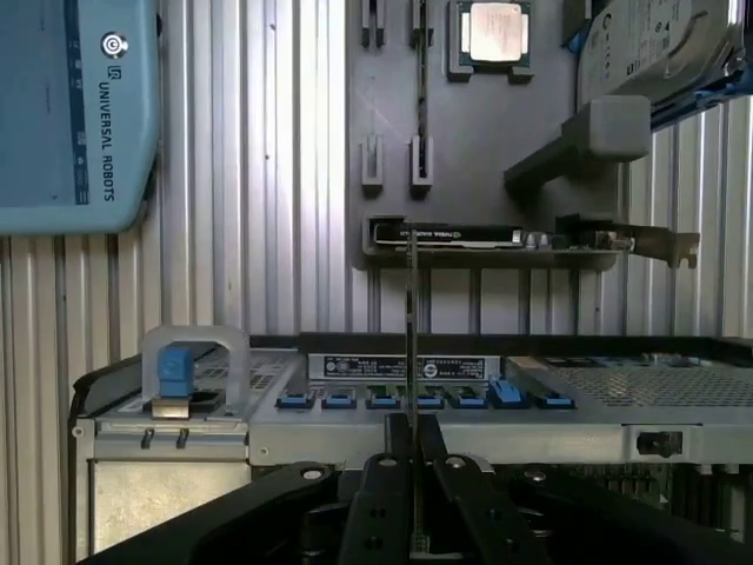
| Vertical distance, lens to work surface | 14.2 inches |
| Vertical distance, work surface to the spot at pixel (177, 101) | 0.0 inches |
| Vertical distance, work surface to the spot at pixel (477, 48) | 1.0 inches |
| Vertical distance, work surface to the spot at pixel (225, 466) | 6.6 inches |
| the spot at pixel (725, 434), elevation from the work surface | 6.8 inches |
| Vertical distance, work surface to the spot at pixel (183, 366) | 6.4 inches |
